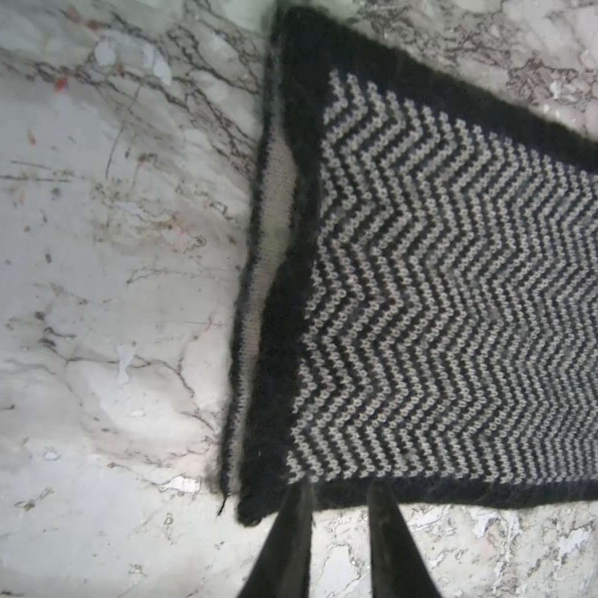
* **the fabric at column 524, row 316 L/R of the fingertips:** right
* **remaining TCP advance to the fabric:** 0.105 m
